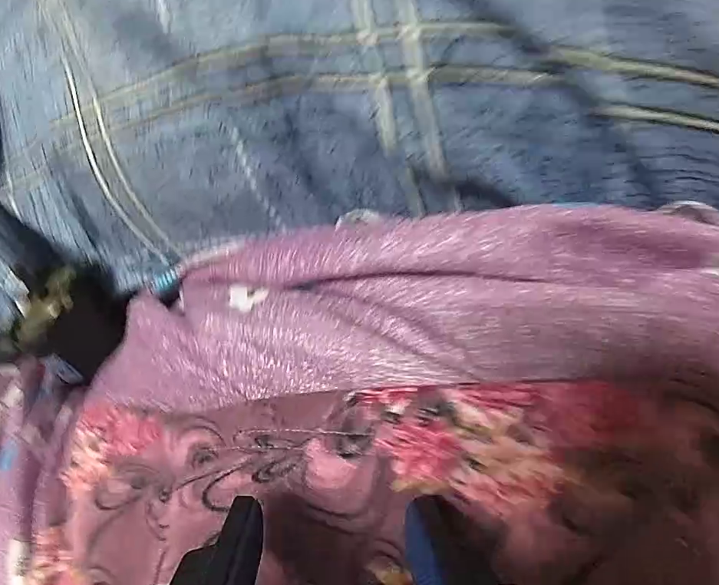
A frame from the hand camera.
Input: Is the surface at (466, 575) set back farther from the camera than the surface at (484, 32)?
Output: No.
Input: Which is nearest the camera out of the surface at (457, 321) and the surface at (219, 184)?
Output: The surface at (457, 321).
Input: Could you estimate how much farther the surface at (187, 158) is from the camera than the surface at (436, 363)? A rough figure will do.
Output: 64 mm.
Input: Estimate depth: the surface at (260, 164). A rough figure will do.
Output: 202 mm.
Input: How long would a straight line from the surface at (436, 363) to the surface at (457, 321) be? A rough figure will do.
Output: 15 mm.
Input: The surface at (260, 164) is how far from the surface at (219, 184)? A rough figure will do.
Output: 26 mm.
